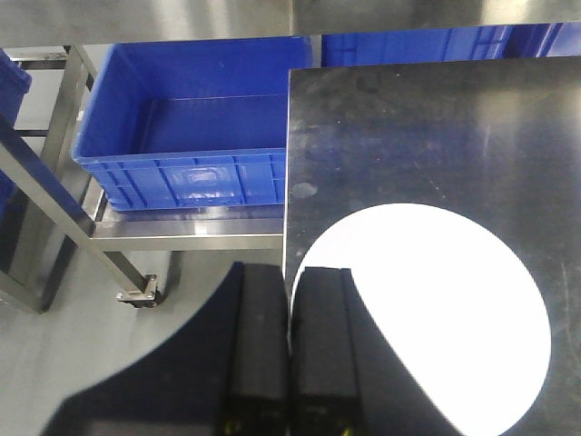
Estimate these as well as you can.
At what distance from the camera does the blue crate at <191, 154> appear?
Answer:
77.5 cm
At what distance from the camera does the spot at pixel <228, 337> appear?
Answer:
8.2 cm
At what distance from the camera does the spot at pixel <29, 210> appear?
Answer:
139.9 cm
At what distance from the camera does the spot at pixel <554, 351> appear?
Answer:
32.5 cm
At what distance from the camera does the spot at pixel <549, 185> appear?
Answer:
39.7 cm
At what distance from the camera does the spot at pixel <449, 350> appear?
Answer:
32.4 cm
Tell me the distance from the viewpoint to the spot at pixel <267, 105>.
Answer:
107.5 cm
